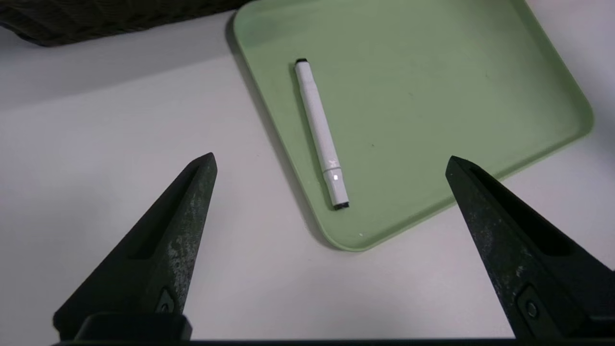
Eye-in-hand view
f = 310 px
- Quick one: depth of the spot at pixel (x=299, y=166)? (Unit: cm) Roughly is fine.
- 29 centimetres
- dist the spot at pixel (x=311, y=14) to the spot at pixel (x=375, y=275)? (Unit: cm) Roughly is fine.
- 28 centimetres
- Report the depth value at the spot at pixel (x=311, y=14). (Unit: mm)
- 341 millimetres
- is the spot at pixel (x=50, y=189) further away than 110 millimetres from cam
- Yes
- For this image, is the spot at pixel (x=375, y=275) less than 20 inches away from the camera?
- Yes
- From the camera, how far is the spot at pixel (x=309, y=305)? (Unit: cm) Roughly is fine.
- 26 centimetres
